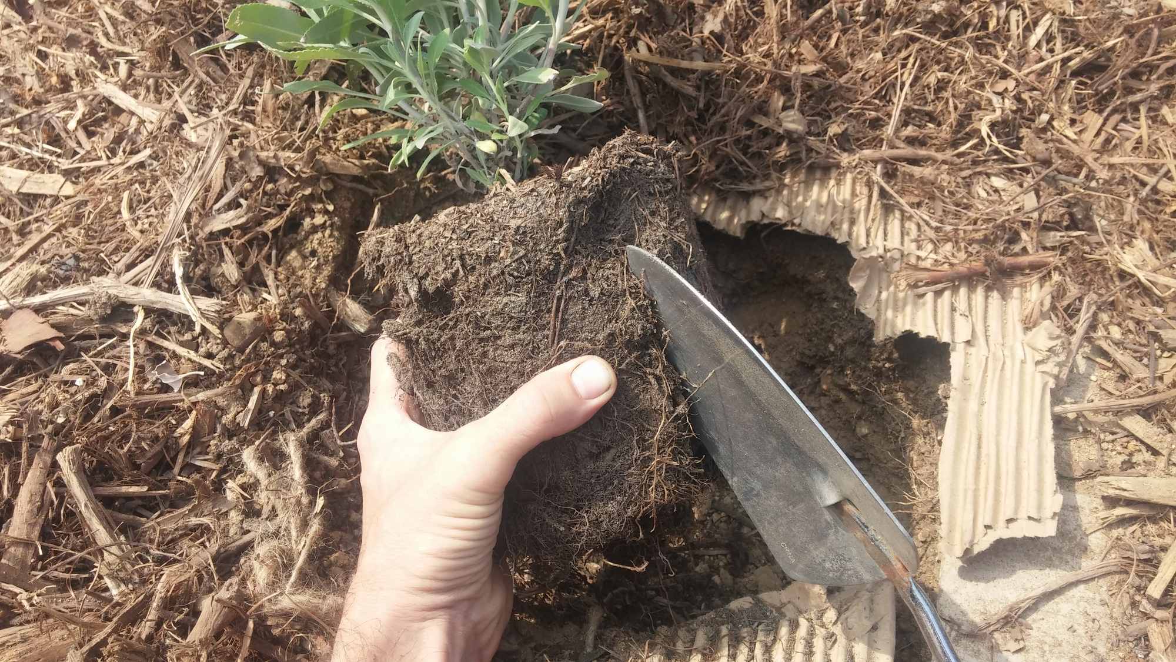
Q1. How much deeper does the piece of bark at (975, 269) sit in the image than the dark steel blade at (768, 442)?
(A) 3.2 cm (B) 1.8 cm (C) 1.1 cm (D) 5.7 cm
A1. (D) 5.7 cm

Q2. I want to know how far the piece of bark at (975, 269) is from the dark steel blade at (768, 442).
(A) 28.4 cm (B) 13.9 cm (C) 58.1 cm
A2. (B) 13.9 cm

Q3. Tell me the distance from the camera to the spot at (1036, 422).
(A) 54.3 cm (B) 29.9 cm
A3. (B) 29.9 cm

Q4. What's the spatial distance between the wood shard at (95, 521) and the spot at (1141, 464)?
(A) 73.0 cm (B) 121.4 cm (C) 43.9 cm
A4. (C) 43.9 cm

